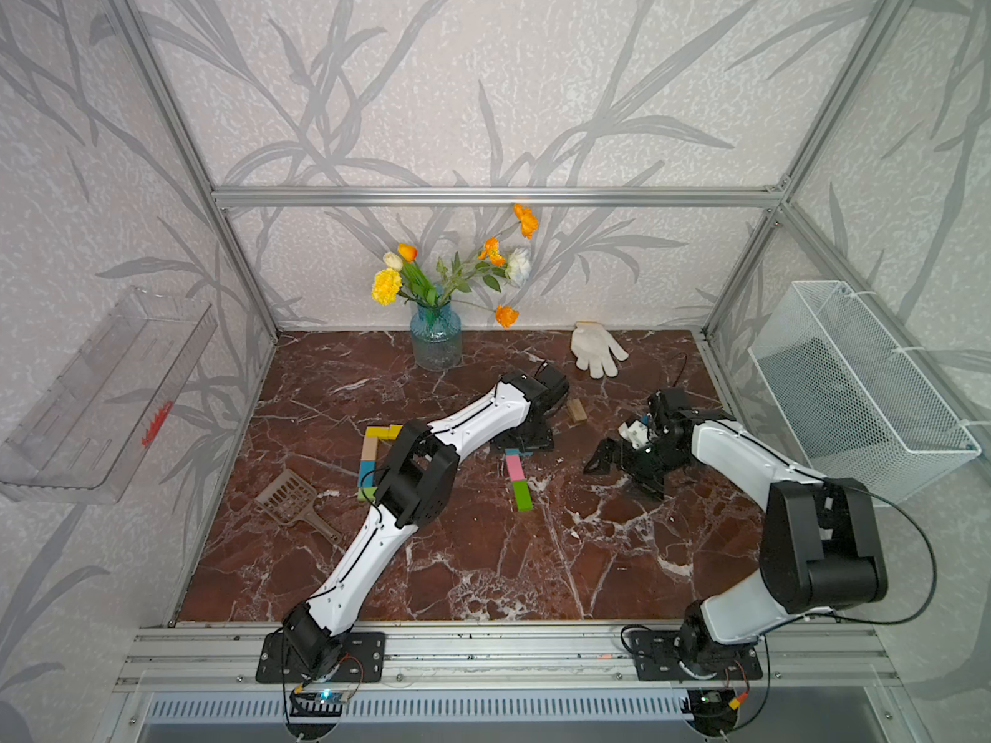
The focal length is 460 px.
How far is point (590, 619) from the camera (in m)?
0.793
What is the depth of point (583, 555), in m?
0.862
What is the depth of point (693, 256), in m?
1.107
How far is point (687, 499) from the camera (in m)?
0.934
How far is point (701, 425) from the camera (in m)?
0.650
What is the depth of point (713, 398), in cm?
109.5
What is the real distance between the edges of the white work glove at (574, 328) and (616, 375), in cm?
16.9
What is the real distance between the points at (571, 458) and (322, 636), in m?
0.582
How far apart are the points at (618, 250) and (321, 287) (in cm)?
74.1
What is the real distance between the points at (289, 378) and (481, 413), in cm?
65.1
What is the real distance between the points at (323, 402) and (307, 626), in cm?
53.8
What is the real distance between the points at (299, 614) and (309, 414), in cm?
49.3
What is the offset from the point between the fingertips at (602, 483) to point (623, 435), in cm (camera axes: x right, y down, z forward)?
4.0, -9.2, -0.1
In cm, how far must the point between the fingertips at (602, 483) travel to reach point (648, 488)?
10.1
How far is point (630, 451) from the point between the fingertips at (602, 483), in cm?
10.4
